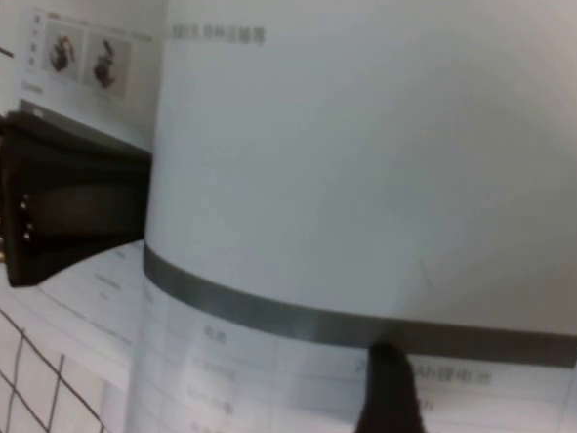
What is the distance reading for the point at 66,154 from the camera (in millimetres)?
221

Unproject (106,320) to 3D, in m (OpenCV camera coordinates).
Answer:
(-0.092, 0.052, 0.300)

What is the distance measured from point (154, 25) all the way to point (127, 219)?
9.7 cm

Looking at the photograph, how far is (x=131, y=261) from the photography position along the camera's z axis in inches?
11.19

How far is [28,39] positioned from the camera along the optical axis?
0.363 meters

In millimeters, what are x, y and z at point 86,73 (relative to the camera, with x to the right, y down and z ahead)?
(-106, -75, 315)

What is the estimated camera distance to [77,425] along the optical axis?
0.328 meters

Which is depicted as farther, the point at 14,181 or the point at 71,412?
the point at 71,412

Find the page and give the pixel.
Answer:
(373, 177)

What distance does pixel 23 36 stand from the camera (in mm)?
370

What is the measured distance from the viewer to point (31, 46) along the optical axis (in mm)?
360

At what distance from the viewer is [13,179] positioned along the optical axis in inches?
8.20

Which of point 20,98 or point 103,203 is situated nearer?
point 103,203

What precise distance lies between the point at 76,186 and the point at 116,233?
0.024 meters

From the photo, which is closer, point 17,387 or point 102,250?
point 102,250

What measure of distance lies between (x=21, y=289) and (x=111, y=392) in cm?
10.1

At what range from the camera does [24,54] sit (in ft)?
1.206
